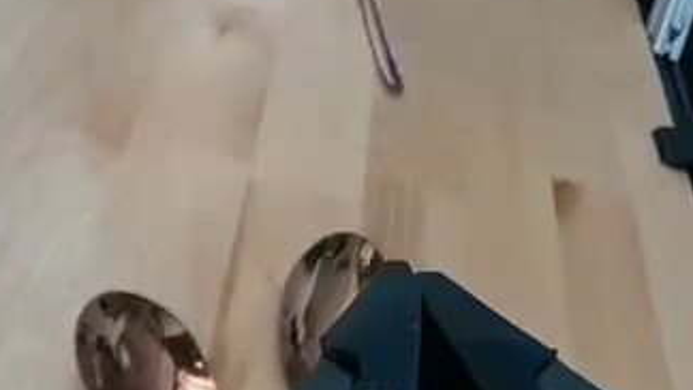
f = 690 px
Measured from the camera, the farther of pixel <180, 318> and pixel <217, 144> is pixel <217, 144>.
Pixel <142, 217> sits 240 mm from the camera.
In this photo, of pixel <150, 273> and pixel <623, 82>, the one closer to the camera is pixel <150, 273>.
